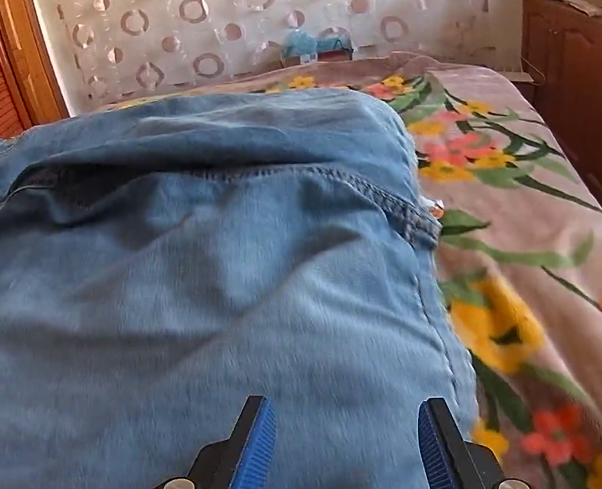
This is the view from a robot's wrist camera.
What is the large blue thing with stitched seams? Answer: It is a denim garment.
What's the camera depth reading for the bed at pixel column 592, row 280, in m? Return JSON. Answer: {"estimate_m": 0.45}
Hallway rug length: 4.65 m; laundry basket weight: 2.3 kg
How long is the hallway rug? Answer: The hallway rug is 4.65 m long.
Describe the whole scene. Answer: A blue denim garment is laid out on a bed with a pink cover patterned with yellow and coral flowers and green leaves. Behind the bed is a pale surface with a circle pattern, and there is brown wooden furniture at the right. Two dark gripper fingers with blue inner faces reach in from the bottom.
Roughly how far is the bed at pixel column 592, row 280 from the spot at column 92, row 63 in the actual scene, in m? Return JSON. Answer: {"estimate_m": 2.35}
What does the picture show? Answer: A blue denim garment lies spread on a floral-covered bed, with two gripper fingers at the bottom edge.
How far away does the spot at column 557, row 10 sit from the point where this was shot, in m? Return JSON. Answer: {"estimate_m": 1.33}
depth of the spot at column 504, row 389
Report lengths in m. Return JSON. Answer: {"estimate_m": 0.38}
